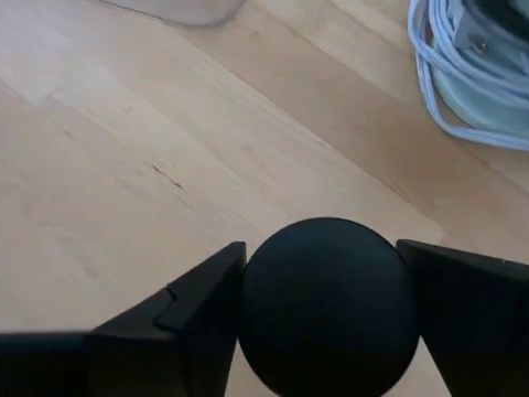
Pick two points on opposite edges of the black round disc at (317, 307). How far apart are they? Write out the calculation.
True span ≈ 4.3 cm
Opposite edges: (239, 307), (416, 307)
Span in the image = 416 - 239 = 177 px
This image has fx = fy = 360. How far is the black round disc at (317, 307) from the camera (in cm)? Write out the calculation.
Depth = focal length · true span / span in the image = 360 · 4.3 / 177 = 8.7 cm
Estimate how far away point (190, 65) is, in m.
0.225
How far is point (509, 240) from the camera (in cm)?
19.3
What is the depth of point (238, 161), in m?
0.208
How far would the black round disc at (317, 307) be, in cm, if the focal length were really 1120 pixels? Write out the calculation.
Depth = focal length · true span / span in the image = 1120 · 4.3 / 177 = 27.2 cm
